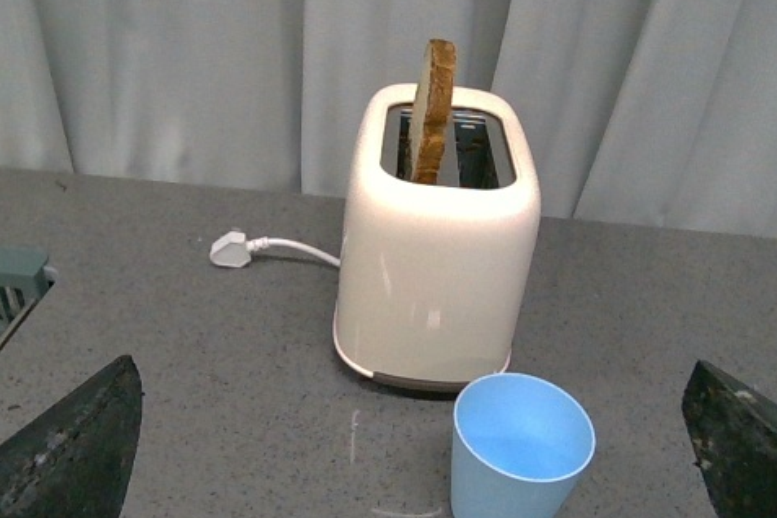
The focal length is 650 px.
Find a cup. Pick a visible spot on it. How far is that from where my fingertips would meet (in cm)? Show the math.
Where the fingertips would meet: at (404, 399), depth ≈ 10.2 cm
Cup: at (523, 435), depth ≈ 40.9 cm
Forward = object depth − fingertip depth = 40.9 − 10.2 = 30.7 cm
Right of the fingertips ≈ 10.2 cm
Down from the fingertips ≈ 8.8 cm
Distance = √(forward² + right² + down²) = √(30.7² + 10.2² + 8.8²) = 33.5 cm
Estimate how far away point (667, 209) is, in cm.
71.2
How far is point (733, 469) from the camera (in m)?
0.087
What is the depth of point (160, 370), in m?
0.500
